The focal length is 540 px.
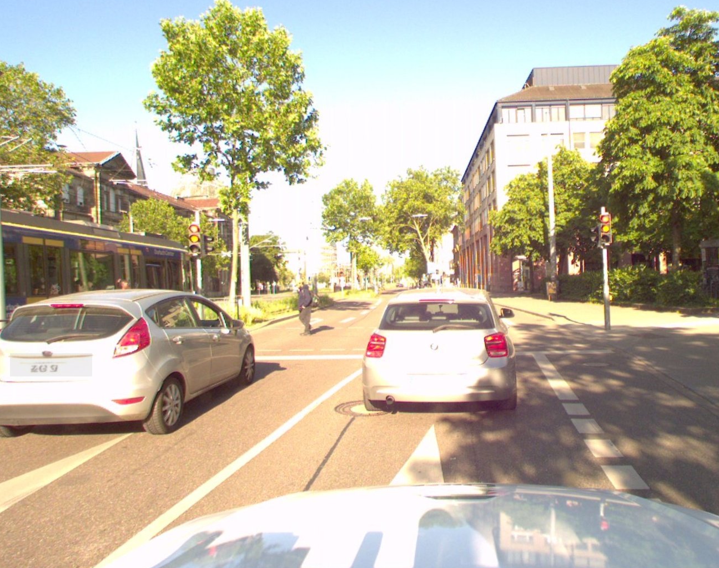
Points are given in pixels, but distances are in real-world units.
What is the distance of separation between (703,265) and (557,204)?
16.3 meters

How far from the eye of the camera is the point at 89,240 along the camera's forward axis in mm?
17255

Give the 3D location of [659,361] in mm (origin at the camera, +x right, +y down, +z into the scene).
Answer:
(5206, 1335, 8614)

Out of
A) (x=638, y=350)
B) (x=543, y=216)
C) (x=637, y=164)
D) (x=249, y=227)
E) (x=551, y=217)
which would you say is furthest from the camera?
(x=543, y=216)

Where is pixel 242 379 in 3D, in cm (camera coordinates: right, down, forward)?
(-163, 138, 828)

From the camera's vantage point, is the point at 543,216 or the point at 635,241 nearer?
the point at 543,216

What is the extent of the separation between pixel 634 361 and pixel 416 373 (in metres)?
5.40

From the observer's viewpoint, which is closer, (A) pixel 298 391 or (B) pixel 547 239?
(A) pixel 298 391

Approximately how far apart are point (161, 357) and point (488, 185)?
62631mm

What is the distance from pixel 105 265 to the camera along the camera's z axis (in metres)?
18.1

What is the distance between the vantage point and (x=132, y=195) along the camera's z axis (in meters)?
81.8

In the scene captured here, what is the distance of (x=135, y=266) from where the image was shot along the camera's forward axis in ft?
65.0

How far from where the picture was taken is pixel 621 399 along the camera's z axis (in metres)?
6.21

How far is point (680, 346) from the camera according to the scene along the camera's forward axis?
33.5 feet

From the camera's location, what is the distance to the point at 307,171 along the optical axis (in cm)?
1942

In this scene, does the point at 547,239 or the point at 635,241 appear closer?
the point at 547,239

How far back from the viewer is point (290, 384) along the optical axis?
320 inches

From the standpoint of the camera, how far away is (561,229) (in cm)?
3456

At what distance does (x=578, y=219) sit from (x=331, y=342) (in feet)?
68.0

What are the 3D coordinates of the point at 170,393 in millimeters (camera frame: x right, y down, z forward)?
(-1852, 1098, 5848)

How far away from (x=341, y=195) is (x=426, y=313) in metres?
55.0

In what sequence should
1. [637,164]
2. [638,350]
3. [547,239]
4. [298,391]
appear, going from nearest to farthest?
[298,391] < [638,350] < [637,164] < [547,239]

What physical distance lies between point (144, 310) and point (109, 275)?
1344 cm
